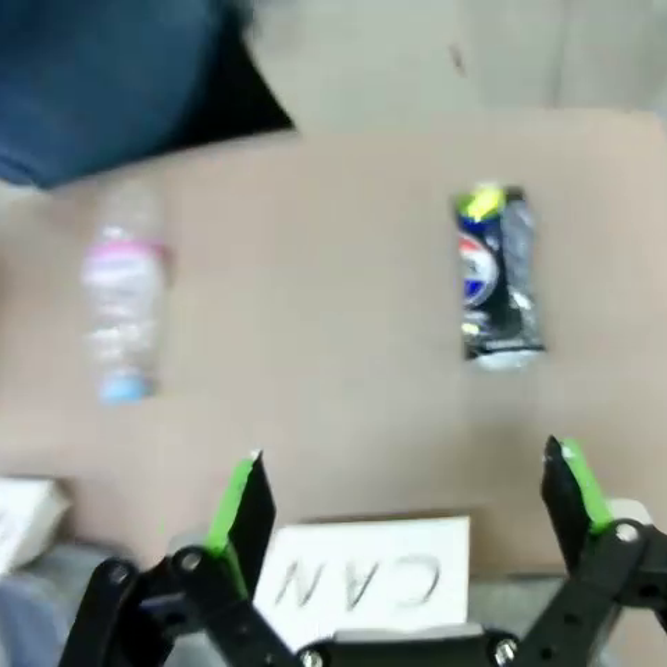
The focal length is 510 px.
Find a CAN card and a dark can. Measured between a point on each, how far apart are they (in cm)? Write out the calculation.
CAN card: at (360, 585), depth ≈ 27.0 cm
Dark can: at (500, 278), depth ≈ 29.6 cm
Gap across the image ≈ 19.7 cm
Depth gap = 29.6 − 27.0 = 2.6 cm
Distance = √(gap across the image² + depth gap²) = √(19.7² + 2.6²) = 19.9 cm
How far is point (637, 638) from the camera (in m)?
0.298
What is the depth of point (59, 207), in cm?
41.2
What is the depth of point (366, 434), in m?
0.342
